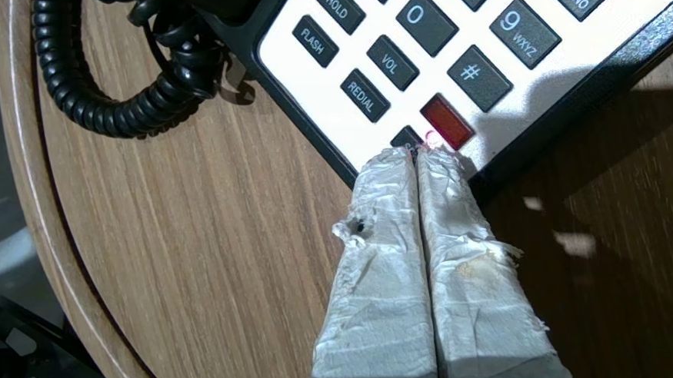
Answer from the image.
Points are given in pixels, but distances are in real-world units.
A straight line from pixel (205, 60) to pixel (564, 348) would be 15.9 centimeters long.
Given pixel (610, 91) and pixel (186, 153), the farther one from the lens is pixel (186, 153).
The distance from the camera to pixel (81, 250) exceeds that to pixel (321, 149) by 10.6 centimeters.
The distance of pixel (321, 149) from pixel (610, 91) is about 8.3 centimeters.
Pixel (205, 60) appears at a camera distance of 17.9 centimeters.
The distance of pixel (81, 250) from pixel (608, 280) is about 24.6 centimeters.
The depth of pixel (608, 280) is 15.1 centimeters.
